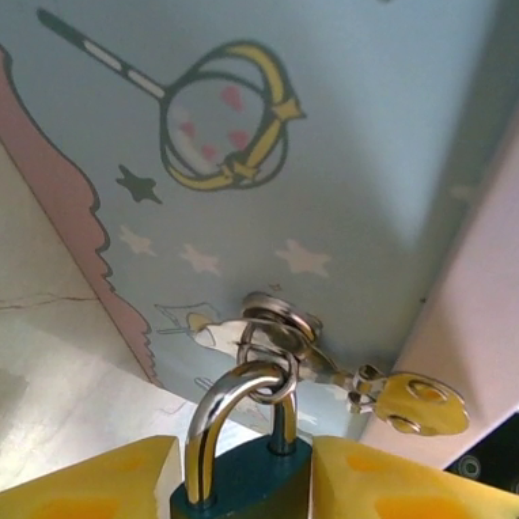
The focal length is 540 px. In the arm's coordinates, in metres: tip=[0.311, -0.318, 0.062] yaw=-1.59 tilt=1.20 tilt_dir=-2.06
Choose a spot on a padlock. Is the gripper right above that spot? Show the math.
Padlock: pixel (239, 504)
Going straight down, the gripper lands at: (244, 463)
Error right in the image: about -0.008 m
Error up in the image: about 0.008 m, after correcting for the viewing angle (in raw pixels, the point is below the landing spot)
Image right, in the arm's axes = (cos(yaw), sin(yaw)) = (cos(-1.59), sin(-1.59)) = (-0.019, -1.000)
Image up, in the arm's axes = (-sin(yaw), cos(yaw)) = (1.000, -0.019)
Move = error right * image right + error up * image up = -0.008 * (-0.019, -1.000) + 0.008 * (1.000, -0.019) = (0.008, 0.008) m
Goal = tip + move = (0.311, -0.318) + (0.008, 0.008) = (0.319, -0.310) m
Distance to move = sqrt(0.008^2 + 0.008^2) = 0.011 m
Lined up (within 0.02 m)? 0.011 < 0.02, so yes
